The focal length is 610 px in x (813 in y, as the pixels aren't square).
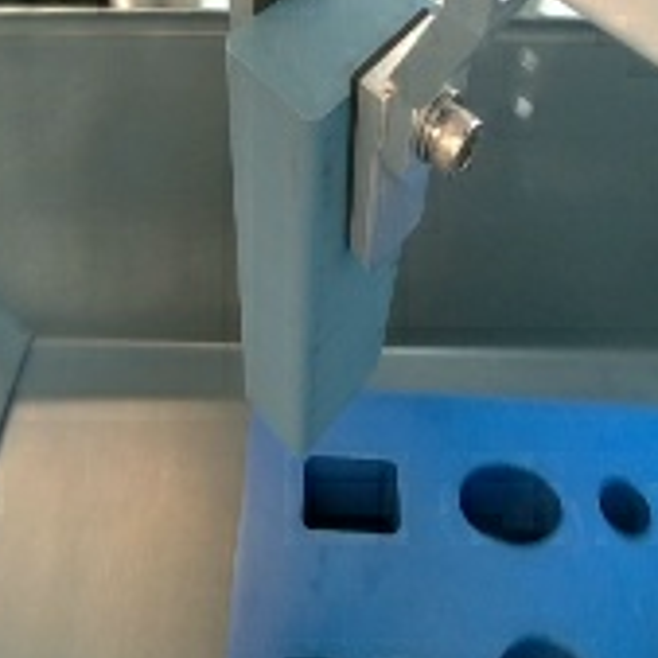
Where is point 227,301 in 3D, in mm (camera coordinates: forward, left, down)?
(371, 62, -13)

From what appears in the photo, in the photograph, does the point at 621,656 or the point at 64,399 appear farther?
the point at 64,399

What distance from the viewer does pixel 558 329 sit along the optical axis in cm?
38.5

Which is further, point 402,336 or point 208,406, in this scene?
point 402,336

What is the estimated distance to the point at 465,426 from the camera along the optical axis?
29.8cm

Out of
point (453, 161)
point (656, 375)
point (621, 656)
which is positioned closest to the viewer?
point (453, 161)

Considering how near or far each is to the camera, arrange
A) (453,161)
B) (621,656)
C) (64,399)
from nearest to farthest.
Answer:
(453,161), (621,656), (64,399)

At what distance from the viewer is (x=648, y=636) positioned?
9.80 inches

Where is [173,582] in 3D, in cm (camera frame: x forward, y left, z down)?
(30.3, 7.8, 9.5)

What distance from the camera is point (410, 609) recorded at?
0.251 metres

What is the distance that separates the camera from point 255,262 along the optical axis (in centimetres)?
15.1

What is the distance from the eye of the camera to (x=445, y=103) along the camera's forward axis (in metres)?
0.113

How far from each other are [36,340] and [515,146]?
0.993 feet

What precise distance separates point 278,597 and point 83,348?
198 millimetres

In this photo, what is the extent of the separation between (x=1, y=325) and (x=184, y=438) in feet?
0.425

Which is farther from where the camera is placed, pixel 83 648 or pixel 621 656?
pixel 83 648

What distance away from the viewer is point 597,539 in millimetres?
270

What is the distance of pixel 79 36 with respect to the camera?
30.6cm

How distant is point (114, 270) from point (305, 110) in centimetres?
27.6

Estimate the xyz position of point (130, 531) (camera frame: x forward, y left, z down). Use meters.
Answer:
(0.316, 0.104, 0.079)

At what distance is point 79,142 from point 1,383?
0.389ft

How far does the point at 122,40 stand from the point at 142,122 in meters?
0.034

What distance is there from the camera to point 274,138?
123 mm
